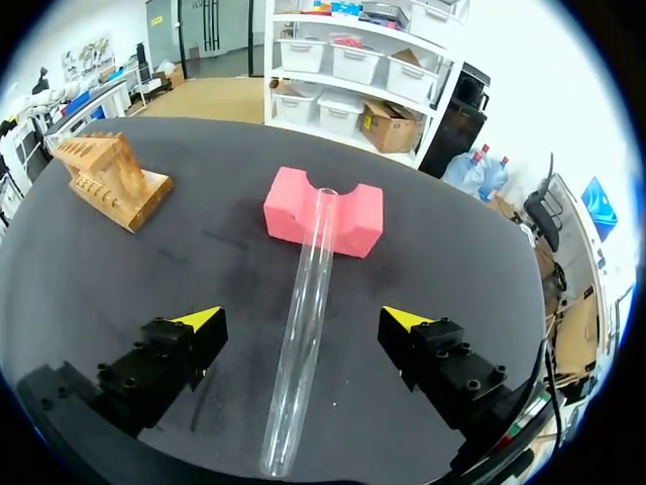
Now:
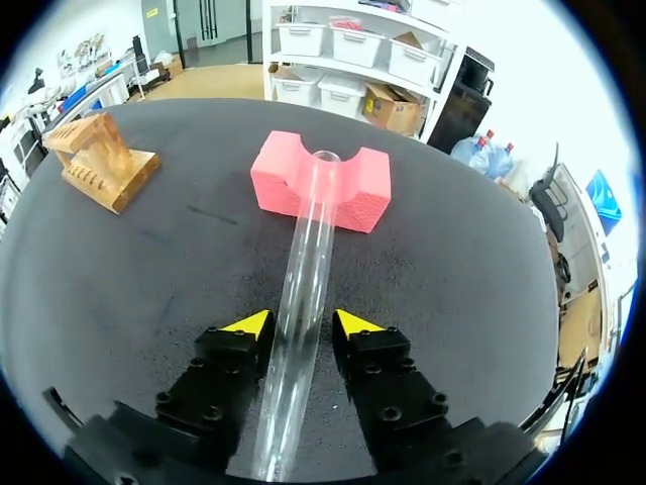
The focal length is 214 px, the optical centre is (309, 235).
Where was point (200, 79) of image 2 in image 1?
[201, 90]
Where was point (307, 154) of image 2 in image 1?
[312, 189]
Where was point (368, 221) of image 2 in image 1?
[363, 248]
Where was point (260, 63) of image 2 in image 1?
[261, 76]
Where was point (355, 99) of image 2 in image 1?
[353, 116]
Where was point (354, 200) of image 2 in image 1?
[351, 232]
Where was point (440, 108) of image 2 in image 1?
[436, 125]
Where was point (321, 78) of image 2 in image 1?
[320, 94]
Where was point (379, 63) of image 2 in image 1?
[377, 80]
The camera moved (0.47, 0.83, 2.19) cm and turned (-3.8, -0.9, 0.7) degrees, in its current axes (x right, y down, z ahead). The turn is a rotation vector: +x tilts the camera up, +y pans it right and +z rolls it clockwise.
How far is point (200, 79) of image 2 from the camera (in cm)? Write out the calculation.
In image 1: (201, 90)
Lens distortion: too large to triangulate
Estimated depth ≈ 213.5 cm
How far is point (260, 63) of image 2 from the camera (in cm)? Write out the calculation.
In image 1: (261, 76)
Lens distortion: too large to triangulate
Estimated depth ≈ 243.4 cm
